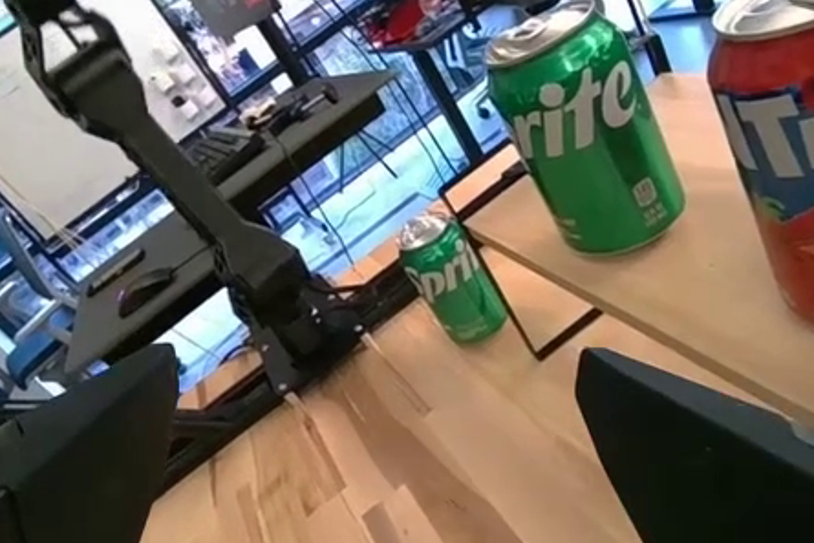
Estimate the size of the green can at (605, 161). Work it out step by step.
True span ~ 12.9 cm
Opposite edges: (533, 17), (646, 243)
Apparent span = sqrt((646 - 533)**2 + (243 - 17)**2) = 253 px
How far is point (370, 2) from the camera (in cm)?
326.4
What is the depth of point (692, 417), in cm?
7.7
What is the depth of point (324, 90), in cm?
118.6
